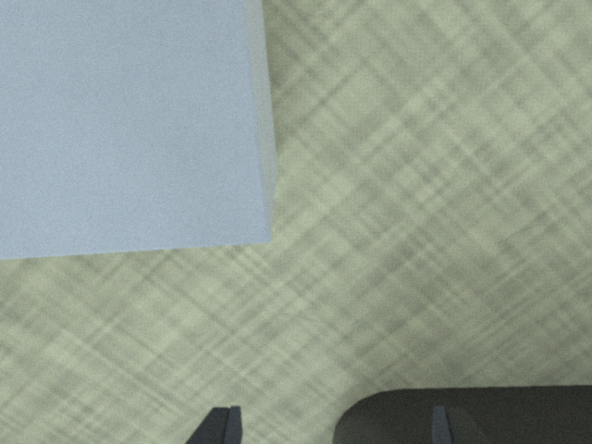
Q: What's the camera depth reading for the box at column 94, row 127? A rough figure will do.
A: 6 in.
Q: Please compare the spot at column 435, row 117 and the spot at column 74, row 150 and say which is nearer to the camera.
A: The spot at column 74, row 150.
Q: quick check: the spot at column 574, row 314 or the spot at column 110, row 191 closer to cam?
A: The spot at column 110, row 191.
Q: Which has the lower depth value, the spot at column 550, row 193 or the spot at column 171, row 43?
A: The spot at column 171, row 43.
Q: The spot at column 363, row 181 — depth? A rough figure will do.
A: 8 in.
